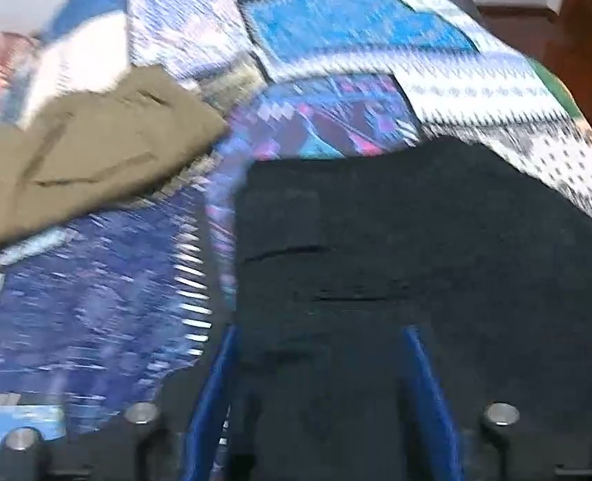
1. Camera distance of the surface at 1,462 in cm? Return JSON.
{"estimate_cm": 6.0}
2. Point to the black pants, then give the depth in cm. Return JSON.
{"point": [425, 251], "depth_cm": 20.2}
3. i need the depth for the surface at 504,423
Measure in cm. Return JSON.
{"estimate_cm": 7.1}
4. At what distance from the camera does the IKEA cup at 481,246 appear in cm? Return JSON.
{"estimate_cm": null}
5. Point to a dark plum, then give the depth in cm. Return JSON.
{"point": null, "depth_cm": null}
